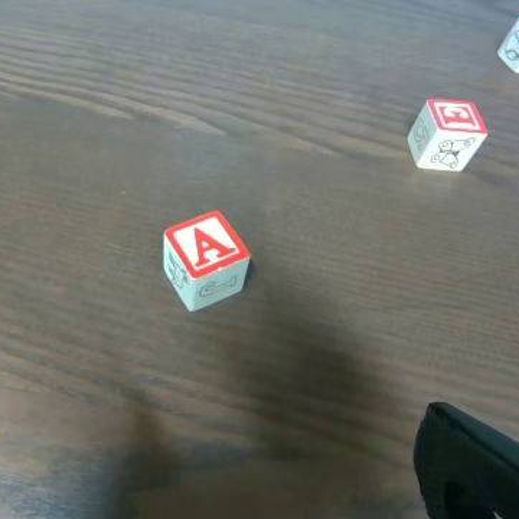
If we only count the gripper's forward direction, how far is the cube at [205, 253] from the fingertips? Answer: about 4.6 in
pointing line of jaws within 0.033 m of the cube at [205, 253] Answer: yes
